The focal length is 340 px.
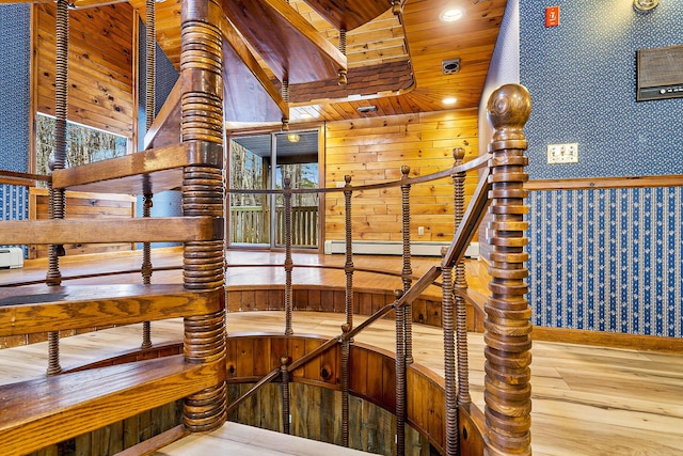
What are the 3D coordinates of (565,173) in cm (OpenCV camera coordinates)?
(132, -32, 202)

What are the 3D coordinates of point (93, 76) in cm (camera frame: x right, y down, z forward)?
(-333, -204, 459)

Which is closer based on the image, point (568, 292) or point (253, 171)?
point (568, 292)

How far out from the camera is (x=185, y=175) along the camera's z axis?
0.91m

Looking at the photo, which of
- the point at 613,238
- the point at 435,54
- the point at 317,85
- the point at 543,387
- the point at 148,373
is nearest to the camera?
the point at 148,373

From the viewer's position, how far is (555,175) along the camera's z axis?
2.03 metres

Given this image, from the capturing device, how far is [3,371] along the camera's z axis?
166cm

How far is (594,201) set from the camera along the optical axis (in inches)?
77.5

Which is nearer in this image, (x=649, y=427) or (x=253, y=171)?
(x=649, y=427)

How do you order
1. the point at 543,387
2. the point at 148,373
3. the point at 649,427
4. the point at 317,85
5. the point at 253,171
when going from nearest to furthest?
the point at 148,373
the point at 649,427
the point at 543,387
the point at 317,85
the point at 253,171

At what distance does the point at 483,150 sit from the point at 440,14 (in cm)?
199

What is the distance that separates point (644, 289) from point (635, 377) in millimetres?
583

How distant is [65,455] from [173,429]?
1262mm

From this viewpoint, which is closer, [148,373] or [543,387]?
[148,373]

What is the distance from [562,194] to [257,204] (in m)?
6.62

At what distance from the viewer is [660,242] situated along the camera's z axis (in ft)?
6.13

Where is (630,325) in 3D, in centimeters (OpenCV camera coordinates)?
(163, 55, 193)

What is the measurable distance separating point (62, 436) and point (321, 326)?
5.87ft

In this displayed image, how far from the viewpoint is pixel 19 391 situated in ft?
2.46

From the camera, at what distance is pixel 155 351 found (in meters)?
1.92

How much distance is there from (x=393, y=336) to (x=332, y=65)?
5.21 ft

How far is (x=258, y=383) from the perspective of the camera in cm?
196

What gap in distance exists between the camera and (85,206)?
4.53 meters
